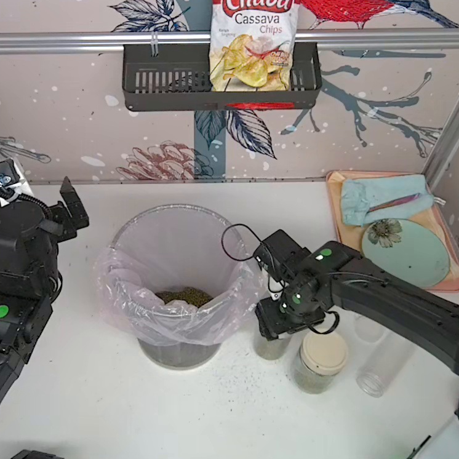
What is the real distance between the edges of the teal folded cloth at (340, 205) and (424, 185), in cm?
24.7
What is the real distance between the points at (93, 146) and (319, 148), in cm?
61.5
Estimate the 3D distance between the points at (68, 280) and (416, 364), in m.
0.707
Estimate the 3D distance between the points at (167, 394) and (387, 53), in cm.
88.2
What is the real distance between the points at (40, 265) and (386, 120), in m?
0.976
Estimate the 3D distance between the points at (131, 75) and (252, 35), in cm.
27.0
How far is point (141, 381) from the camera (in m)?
0.892
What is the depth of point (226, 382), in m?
0.884
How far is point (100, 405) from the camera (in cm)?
85.9
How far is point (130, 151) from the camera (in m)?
1.223
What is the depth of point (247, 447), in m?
0.803
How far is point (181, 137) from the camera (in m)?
1.191
